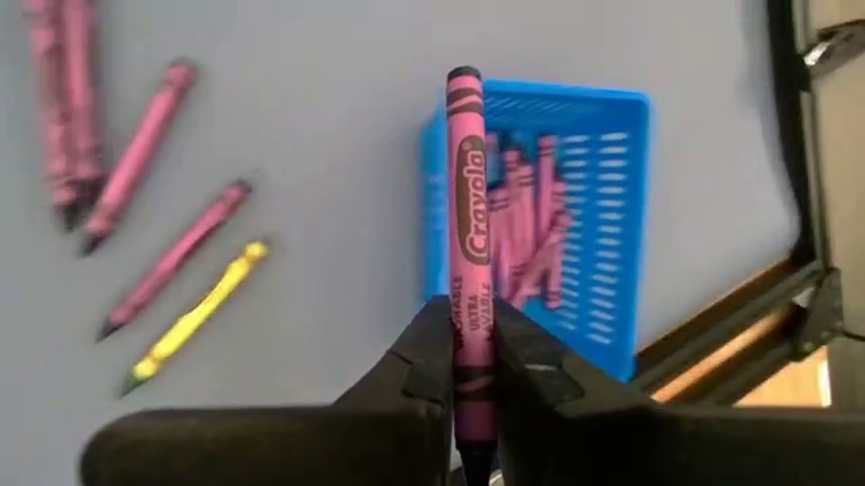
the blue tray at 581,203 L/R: right
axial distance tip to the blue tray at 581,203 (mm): 149
